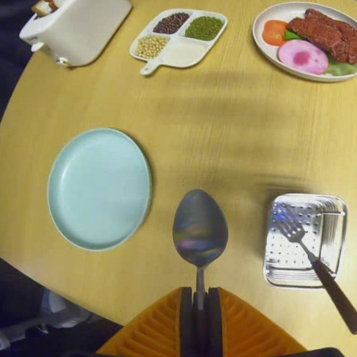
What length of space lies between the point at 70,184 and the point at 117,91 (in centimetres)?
20.9

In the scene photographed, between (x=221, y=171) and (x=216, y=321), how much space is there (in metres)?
0.267

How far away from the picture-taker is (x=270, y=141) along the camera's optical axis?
1.083 ft

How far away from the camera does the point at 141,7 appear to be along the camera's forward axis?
0.495 metres

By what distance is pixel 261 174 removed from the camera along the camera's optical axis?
32.7cm

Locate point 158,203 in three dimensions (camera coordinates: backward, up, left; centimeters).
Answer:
(-37.1, -4.1, 2.9)

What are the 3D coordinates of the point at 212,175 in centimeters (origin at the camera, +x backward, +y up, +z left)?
(-35.0, 0.4, -4.5)

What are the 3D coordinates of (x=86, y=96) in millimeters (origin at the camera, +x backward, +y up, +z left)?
(-473, 187, 186)

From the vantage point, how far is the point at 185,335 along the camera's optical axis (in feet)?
0.284

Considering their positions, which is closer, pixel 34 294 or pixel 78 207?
pixel 78 207

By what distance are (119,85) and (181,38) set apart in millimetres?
151

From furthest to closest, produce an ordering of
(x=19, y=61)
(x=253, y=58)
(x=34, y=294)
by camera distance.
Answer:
(x=34, y=294), (x=19, y=61), (x=253, y=58)

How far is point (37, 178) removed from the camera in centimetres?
47.9

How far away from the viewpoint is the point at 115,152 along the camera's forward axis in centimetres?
40.4

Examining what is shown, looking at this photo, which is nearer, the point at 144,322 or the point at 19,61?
the point at 144,322

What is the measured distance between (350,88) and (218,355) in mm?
400

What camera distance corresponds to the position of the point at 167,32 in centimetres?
42.2

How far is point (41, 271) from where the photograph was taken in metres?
0.438

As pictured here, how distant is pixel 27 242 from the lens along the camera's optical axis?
1.517 feet

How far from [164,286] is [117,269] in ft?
0.275

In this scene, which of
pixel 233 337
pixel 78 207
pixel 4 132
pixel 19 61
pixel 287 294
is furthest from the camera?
pixel 19 61

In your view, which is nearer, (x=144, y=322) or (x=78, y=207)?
(x=144, y=322)

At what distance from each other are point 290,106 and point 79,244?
400 mm
